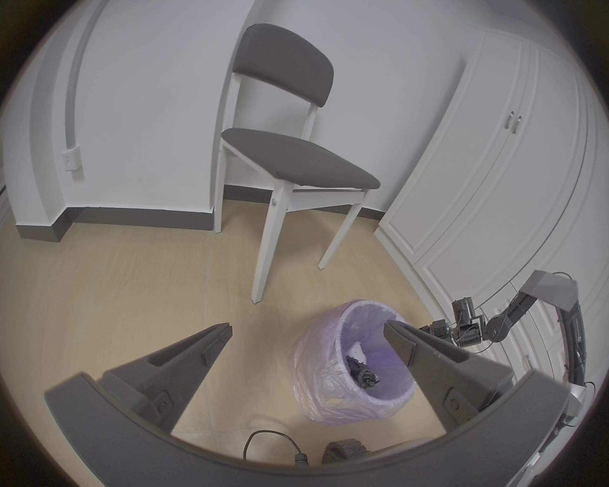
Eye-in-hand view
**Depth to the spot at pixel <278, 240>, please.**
Approximately 77.6 cm.

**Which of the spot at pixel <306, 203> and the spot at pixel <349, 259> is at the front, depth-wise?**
The spot at pixel <306, 203>.

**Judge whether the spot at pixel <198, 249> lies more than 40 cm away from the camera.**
Yes.

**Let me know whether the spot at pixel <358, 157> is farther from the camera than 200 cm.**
No.

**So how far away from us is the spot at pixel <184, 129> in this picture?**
Approximately 38.1 cm.

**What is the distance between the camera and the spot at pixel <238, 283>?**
Approximately 53.9 cm.

